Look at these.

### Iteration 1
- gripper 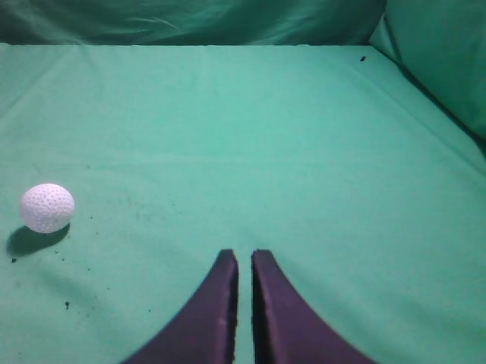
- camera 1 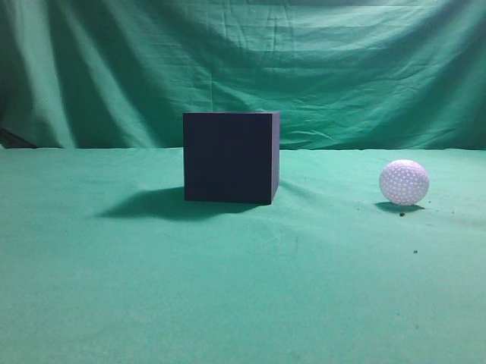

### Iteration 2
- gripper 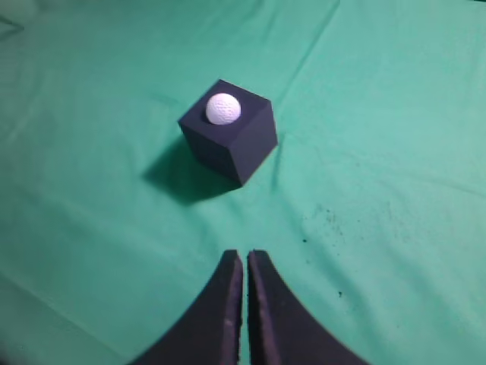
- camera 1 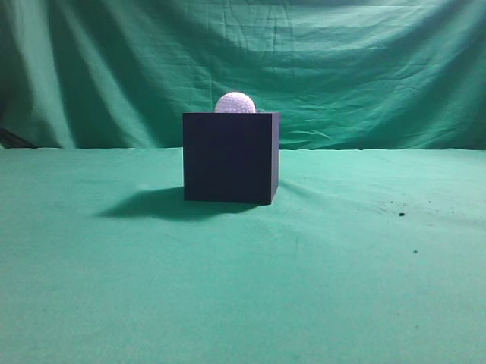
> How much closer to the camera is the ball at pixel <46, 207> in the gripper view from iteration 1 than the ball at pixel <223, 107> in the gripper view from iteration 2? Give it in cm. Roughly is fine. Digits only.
13
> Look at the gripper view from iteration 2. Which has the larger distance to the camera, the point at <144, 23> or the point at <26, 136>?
point at <144, 23>
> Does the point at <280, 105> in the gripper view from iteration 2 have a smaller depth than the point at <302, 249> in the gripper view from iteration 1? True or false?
false
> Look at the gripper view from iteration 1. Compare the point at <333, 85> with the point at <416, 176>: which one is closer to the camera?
point at <416, 176>
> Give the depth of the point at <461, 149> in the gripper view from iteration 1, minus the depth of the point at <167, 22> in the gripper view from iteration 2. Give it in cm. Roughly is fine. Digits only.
-31
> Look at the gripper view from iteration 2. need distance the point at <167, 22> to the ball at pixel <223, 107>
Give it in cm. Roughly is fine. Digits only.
39
